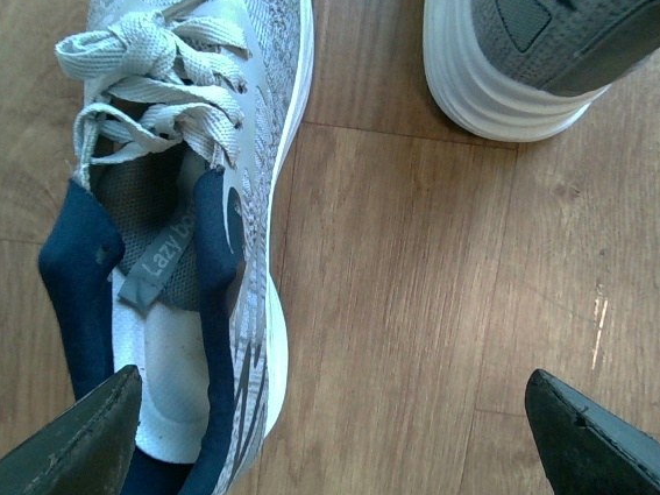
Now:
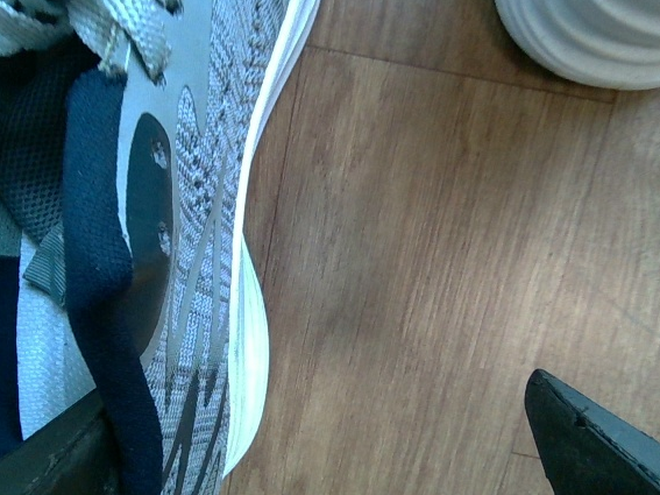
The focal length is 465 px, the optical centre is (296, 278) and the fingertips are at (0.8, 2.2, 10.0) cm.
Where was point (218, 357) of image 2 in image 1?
[261, 336]
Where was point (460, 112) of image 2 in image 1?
[412, 161]
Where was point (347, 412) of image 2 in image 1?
[349, 388]
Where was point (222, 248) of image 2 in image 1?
[261, 263]
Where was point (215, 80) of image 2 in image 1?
[258, 161]
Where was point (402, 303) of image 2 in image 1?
[383, 301]
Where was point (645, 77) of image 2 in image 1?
[530, 134]
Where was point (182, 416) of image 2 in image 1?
[242, 369]
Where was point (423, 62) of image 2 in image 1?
[383, 128]
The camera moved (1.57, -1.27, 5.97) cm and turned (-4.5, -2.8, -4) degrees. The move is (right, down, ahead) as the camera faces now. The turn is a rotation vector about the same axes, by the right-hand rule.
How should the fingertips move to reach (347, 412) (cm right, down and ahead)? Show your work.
Same point in image 1: (349, 388)
Lens distortion: small
Corrected for the turn = (349, 388) rotated by (4.5, 2.8, 4) degrees = (365, 355)
Shift in y = 355 - 412 = -57 px
Pixels from centre = 355 - 278 = 77 px
Depth = (focal length * move down - pixels from centre * move ahead) / shift = (465 * (-1.27) - 77 * 5.97) / (-57) = (-590.55 - 459.69) / (-57) = -1050.24 / (-57) = 18.4 cm
Right of the camera = (x - centre x) * depth / focal length = (347 - 296) * 18.4 / 465 = 2.0 cm
Down from the camera = (y - centre y) * depth / focal length = (412 - 278) * 18.4 / 465 = 5.3 cm
From the fingertips = (right, down, depth) - fingertips = (2.0, 5.3, 18.4) - (0.8, 2.2, 10.0) = (1.2, 3.1, 8.4) cm
Between the fingers? no
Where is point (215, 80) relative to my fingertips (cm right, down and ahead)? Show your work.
Same point in image 1: (258, 161)
Lens distortion: small
Corrected for the turn = (258, 161) rotated by (4.5, 2.8, 4) degrees = (290, 120)
Shift in x = 290 - 215 = 75 px
Pixels from centre = 290 - 296 = -6 px
Depth = (focal length * move right - pixels from centre * move ahead) / shift = (465 * 1.57 - (-6) * 5.97) / 75 = (730.05 - (-35.82)) / 75 = 765.87 / 75 = 10.2 cm
Right of the camera = (x - centre x) * depth / focal length = (215 - 296) * 10.2 / 465 = -1.8 cm
Down from the camera = (y - centre y) * depth / focal length = (80 - 278) * 10.2 / 465 = -4.3 cm
From the fingertips = (right, down, depth) - fingertips = (-1.8, -4.3, 10.2) - (0.8, 2.2, 10.0) = (-2.6, -6.5, 0.2) cm
Between the fingers? no
